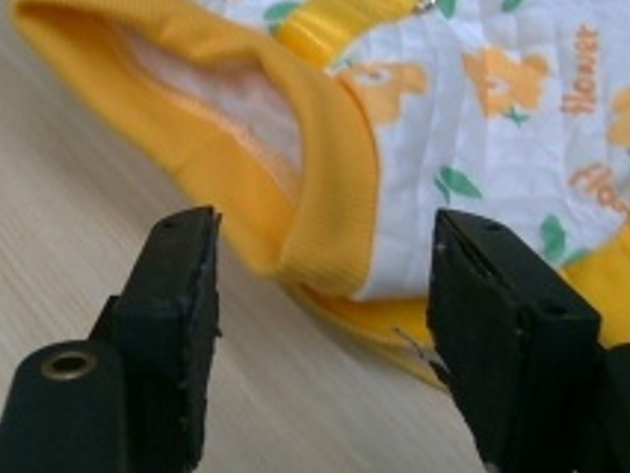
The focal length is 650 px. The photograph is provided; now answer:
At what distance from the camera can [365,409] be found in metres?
0.172

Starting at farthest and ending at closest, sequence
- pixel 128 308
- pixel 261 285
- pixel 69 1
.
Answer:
pixel 261 285 → pixel 69 1 → pixel 128 308

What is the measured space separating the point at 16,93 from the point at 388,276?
138 mm

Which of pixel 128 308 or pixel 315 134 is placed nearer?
pixel 128 308

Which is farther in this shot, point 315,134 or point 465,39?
point 465,39

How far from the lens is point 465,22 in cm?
20.8

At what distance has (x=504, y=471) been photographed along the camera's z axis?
0.078 m

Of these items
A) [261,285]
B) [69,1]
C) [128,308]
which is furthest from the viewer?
[261,285]

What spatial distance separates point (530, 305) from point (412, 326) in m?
0.098

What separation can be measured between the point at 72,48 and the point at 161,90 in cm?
2.6

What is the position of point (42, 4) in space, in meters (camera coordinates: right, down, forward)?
(-0.072, -0.061, 0.163)

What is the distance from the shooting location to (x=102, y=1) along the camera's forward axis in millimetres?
164

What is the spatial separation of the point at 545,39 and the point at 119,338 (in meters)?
0.171

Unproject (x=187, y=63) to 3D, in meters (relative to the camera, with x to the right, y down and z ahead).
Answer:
(-0.036, -0.049, 0.178)

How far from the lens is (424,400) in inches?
6.88

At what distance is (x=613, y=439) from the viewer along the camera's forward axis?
6.5 cm

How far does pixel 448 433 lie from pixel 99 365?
12.5 cm

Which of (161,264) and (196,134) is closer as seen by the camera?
(161,264)

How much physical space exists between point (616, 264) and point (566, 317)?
103mm

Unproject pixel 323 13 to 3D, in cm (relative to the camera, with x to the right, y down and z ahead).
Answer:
(0.2, -6.7, 19.0)

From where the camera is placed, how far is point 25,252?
18.2cm

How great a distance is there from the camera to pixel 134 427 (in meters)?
0.074

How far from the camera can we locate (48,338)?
0.173m
